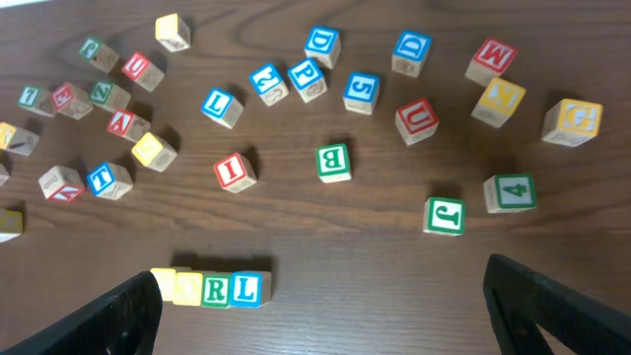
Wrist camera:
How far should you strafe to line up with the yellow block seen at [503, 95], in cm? 17 right
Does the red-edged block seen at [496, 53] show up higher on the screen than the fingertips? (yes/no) Yes.
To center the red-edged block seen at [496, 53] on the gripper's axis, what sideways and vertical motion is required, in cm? 17 right, 5 up
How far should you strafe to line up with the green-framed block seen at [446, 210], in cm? 12 right
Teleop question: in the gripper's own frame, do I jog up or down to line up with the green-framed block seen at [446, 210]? down
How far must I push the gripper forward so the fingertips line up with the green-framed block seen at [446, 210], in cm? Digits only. 17
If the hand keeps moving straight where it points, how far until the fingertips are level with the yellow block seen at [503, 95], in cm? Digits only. 23
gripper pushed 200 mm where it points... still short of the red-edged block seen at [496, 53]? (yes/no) Yes.
